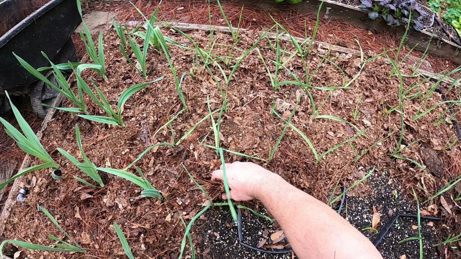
Prompt: How far from the camera would you say the small seedling at (106, 104) is?
Response: 82.0 cm from the camera.

Prompt: Could you work out the distance between the small seedling at (106, 104) and the surface at (424, 180)?
Response: About 97.2 cm, straight-line.

Prompt: Is it the wheelbarrow wheel or the surface at (253, 15) that's closer to the camera?
Response: The wheelbarrow wheel.

Prompt: dist the surface at (253, 15) to the wheelbarrow wheel at (43, 96)?
Response: It comes to 89.6 cm.

Prompt: What's the as-the-crow-flies distance from the surface at (277, 202) to the surface at (369, 77)?
Response: Close to 68.6 cm.

Prompt: Estimate the camera's range to the surface at (277, 202).
Response: That's 65.2 cm.

Prompt: Estimate the distance between the camera and the surface at (424, 180).
Response: Looks like 90.2 cm.

Prompt: distance from camera to the surface at (369, 77)?
Response: It's 107.8 cm away.

